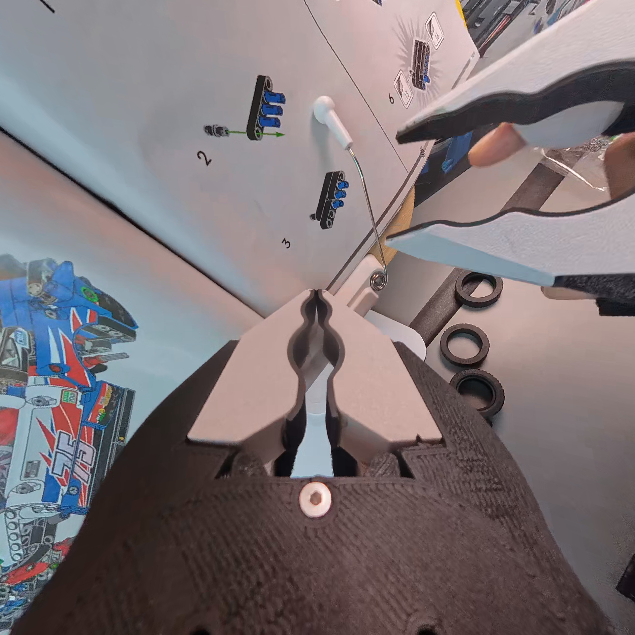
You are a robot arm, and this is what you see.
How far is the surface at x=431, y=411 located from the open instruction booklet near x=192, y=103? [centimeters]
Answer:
around 13.0 cm
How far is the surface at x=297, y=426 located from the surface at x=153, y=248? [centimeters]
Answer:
around 8.7 cm
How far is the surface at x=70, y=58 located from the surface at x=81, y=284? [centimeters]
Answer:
around 6.6 cm
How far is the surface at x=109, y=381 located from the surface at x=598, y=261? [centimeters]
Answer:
around 18.0 cm
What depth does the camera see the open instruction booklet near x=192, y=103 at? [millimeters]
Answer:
around 96 mm
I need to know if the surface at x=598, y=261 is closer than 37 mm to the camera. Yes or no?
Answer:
no
